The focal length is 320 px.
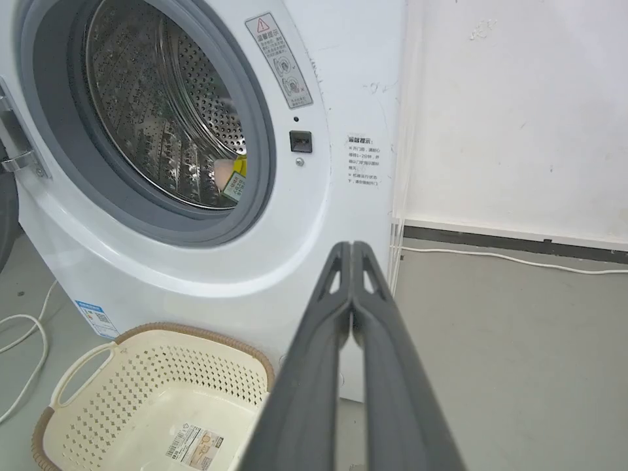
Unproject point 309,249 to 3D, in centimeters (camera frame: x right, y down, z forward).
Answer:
(-0.6, 1.6, 38.1)

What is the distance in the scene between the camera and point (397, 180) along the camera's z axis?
30.8 cm

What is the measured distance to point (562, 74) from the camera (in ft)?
1.98

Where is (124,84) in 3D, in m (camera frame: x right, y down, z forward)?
(-0.299, -0.239, 0.523)

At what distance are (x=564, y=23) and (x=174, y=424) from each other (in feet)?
3.43

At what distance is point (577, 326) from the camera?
0.64m

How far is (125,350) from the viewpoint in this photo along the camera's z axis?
0.56 metres

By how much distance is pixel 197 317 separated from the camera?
0.55 meters

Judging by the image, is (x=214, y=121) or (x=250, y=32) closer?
(x=250, y=32)

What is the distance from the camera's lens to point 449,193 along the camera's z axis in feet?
2.72

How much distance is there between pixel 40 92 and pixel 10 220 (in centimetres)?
19.0

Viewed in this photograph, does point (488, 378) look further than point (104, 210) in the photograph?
Yes

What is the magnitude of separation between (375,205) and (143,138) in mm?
445

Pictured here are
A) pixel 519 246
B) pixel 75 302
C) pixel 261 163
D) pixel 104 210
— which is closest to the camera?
pixel 261 163

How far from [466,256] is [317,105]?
724 millimetres

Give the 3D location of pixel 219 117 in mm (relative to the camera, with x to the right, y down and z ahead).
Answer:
(-177, -223, 614)

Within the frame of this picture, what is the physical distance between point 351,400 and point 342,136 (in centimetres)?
48.1

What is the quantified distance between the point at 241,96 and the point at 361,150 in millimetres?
130

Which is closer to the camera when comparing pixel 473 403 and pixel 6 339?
pixel 473 403

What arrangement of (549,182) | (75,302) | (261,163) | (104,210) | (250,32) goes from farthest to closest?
(549,182) → (75,302) → (104,210) → (261,163) → (250,32)

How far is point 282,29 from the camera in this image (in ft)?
0.89

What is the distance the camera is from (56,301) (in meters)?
0.87

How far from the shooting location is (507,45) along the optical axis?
61.1 centimetres
